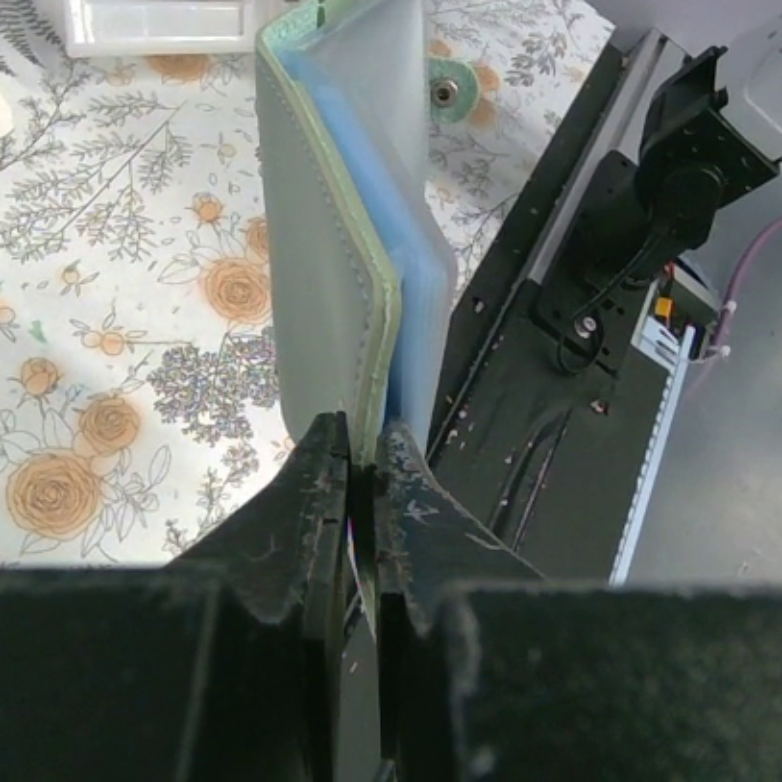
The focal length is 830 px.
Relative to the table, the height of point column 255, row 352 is 0.0 cm.
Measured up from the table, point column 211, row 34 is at 3.5 cm.
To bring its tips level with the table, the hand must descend 24.8 cm.
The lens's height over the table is 37.5 cm.
